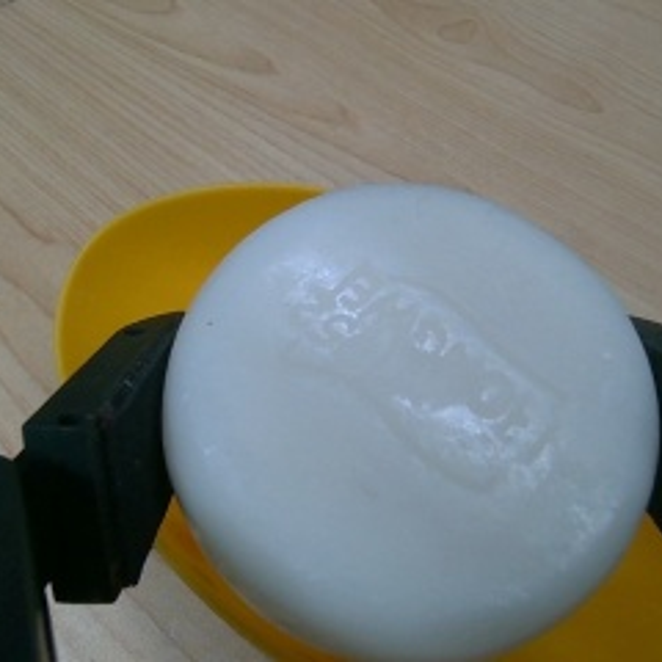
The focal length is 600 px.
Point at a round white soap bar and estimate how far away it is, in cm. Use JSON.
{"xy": [412, 404], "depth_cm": 7.0}
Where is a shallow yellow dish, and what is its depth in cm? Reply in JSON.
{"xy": [139, 244], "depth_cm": 10.3}
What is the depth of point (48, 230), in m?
0.18
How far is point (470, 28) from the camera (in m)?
0.22
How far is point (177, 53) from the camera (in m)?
0.21
